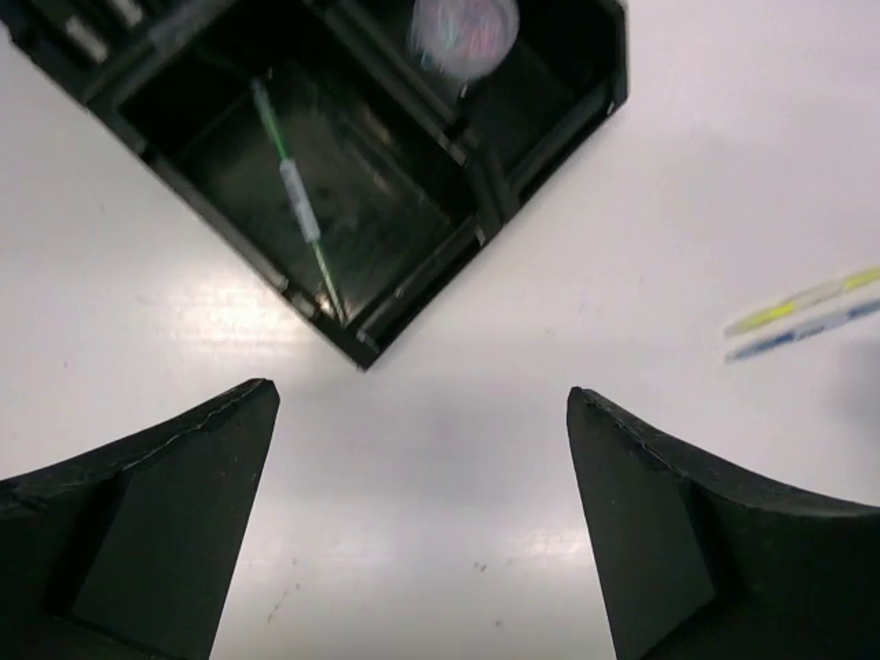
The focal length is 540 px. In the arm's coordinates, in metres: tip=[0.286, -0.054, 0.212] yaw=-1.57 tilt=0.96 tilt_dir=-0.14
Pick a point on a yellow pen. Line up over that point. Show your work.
Yellow pen: pixel (814, 296)
Spot straight below the gripper: (372, 379)
Offset right in the image ≈ 0.324 m
Offset up in the image ≈ 0.063 m
Image right, in the arm's axes = (cos(yaw), sin(yaw)) = (cos(-1.57), sin(-1.57)) = (0.001, -1.000)
Image up, in the arm's axes = (-sin(yaw), cos(yaw)) = (1.000, 0.001)
Move = offset right × image right + offset up × image up = 0.324 × (0.001, -1.000) + 0.063 × (1.000, 0.001) = (0.063, -0.324) m
New position = tip + move = (0.286, -0.054) + (0.063, -0.324) = (0.349, -0.378) m
Length of the move = √(0.063² + (-0.324)²) = 0.330 m
Lined up before moving (within 0.02 m)? 0.330 ≥ 0.02, so no
